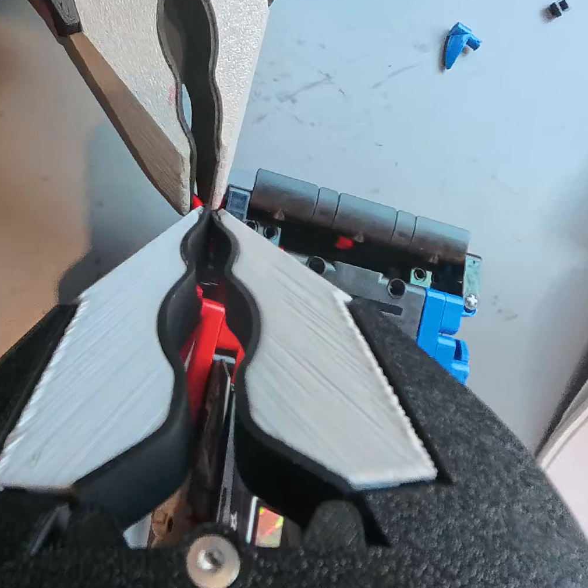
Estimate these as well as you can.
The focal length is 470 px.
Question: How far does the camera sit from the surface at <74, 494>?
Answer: The surface at <74, 494> sits about 2.4 inches away.

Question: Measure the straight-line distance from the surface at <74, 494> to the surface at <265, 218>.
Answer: About 4.7 inches, straight-line.

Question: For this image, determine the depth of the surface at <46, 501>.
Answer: Somewhere near 2.3 inches.

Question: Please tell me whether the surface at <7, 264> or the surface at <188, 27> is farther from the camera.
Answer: The surface at <7, 264> is further.

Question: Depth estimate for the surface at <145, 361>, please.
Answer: It's 3.1 inches away.

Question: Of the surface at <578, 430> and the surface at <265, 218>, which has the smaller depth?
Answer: The surface at <265, 218>, I think.

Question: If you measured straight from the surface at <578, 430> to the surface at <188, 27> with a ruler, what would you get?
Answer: About 10.0 inches, straight-line.

